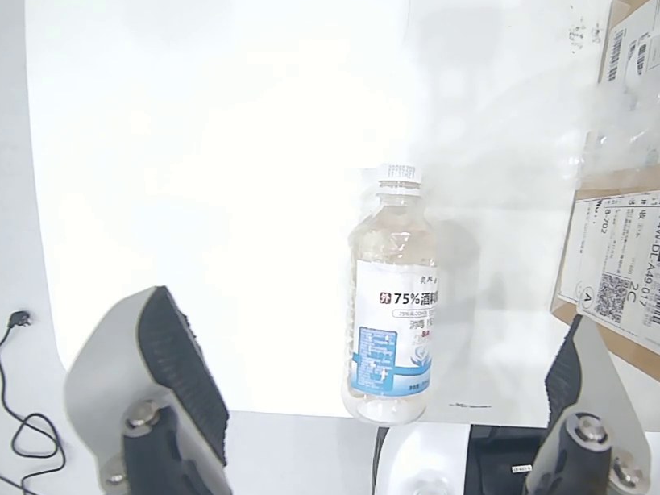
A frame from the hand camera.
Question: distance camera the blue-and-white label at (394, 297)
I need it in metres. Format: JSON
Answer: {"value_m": 0.246}

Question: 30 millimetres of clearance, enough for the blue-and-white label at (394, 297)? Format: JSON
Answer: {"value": false}

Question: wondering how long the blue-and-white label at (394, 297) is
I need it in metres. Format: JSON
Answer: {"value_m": 0.088}

